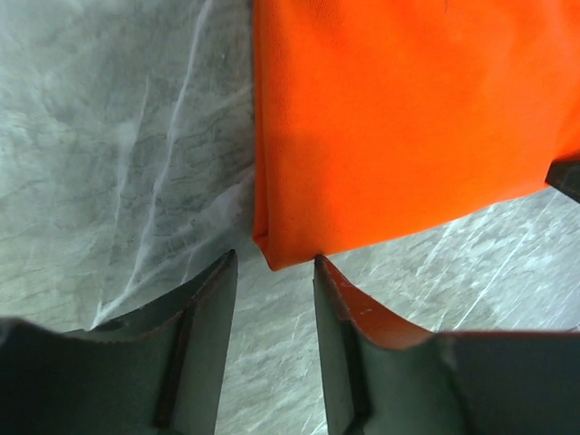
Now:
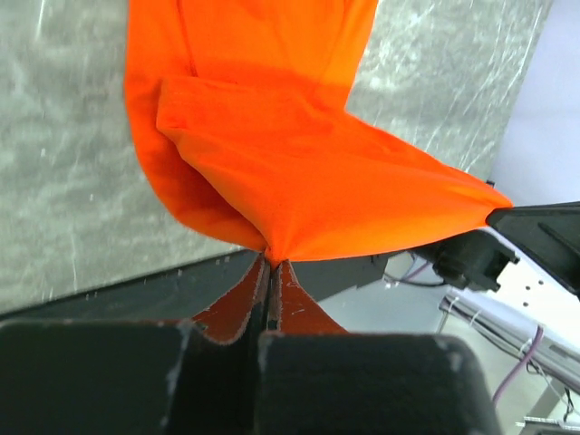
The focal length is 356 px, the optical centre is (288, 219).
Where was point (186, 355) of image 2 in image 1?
on the gripper
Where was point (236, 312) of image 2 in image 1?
on the gripper
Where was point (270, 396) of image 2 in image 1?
on the gripper
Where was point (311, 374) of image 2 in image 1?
on the gripper
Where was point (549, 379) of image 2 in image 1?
out of view
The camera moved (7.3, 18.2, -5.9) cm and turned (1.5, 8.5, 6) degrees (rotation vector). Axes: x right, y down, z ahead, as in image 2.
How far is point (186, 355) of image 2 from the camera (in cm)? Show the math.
In image 1: it moves with the camera, so can't triangulate
Depth ≈ 3.7 cm
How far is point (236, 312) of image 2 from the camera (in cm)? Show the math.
In image 1: it moves with the camera, so can't triangulate
Depth ≈ 8.6 cm
